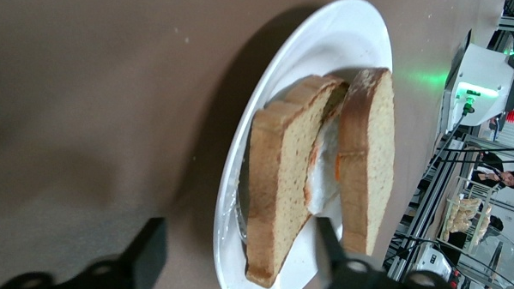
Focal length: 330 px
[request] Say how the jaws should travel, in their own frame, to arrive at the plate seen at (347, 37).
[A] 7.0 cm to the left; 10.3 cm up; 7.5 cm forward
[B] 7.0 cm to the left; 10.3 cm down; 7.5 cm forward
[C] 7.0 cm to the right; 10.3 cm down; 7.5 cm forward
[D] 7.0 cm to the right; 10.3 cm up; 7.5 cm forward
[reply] [D] 7.0 cm to the right; 10.3 cm up; 7.5 cm forward
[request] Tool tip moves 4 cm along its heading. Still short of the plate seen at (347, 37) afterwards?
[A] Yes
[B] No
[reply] [A] Yes
